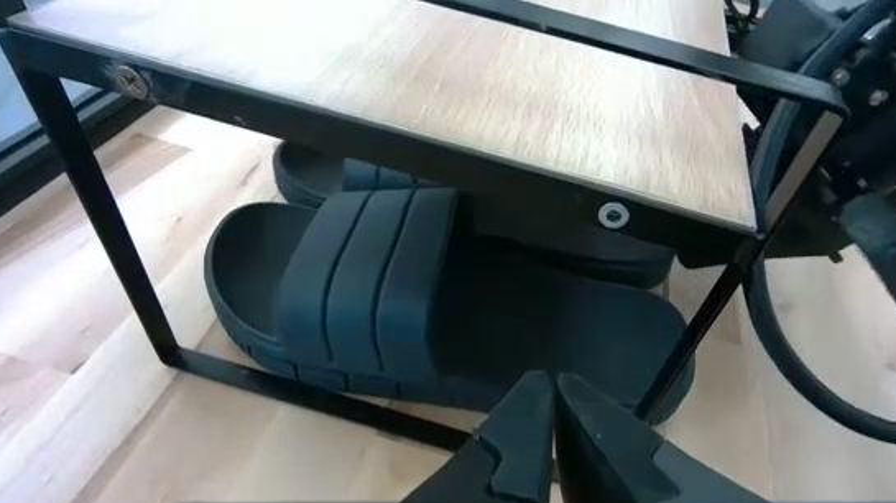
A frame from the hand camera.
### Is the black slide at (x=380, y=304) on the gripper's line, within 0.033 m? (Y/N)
N.

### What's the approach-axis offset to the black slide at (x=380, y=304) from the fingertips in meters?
0.094 m.

